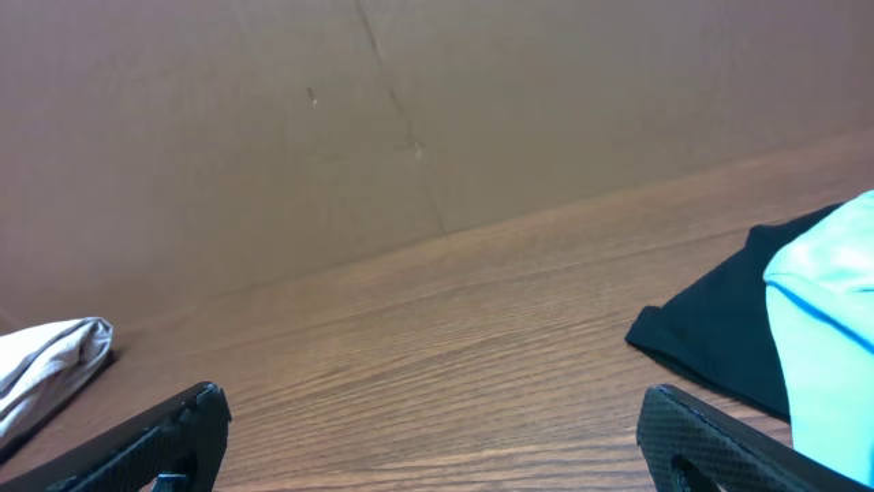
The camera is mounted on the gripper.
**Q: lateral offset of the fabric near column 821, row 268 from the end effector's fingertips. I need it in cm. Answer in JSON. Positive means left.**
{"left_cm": -27.8}

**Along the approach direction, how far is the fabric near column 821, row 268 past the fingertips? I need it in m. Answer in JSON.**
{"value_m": 0.211}

